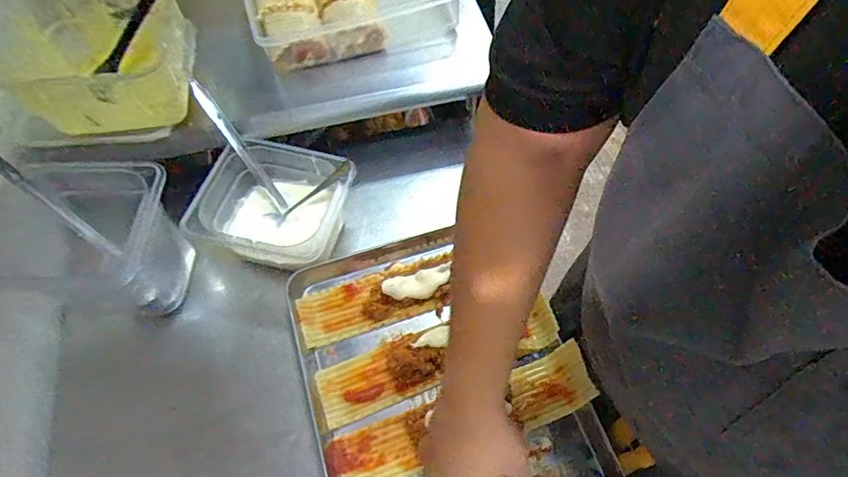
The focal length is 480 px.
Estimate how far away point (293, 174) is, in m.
0.60
